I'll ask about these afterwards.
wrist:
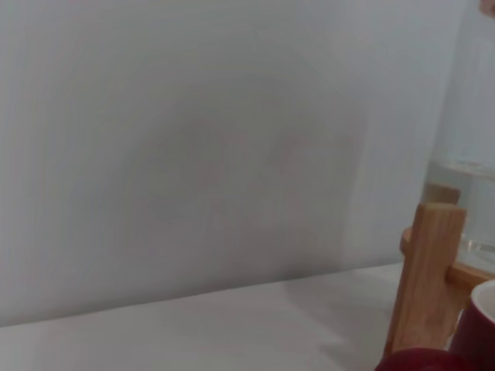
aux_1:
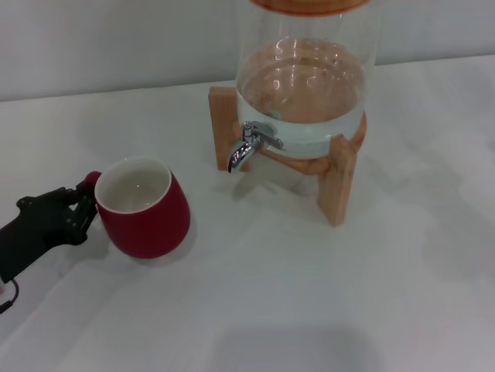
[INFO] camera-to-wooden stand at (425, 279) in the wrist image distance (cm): 31.7
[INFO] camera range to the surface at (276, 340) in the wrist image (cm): 38.7
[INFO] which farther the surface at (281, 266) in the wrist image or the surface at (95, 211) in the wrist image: surface at (281, 266) in the wrist image
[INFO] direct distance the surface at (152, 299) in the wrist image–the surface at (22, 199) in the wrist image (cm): 14.9
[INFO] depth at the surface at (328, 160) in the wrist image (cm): 50.5
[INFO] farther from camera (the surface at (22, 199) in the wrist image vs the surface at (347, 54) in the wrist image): surface at (347, 54) in the wrist image
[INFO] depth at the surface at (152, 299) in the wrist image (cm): 43.2
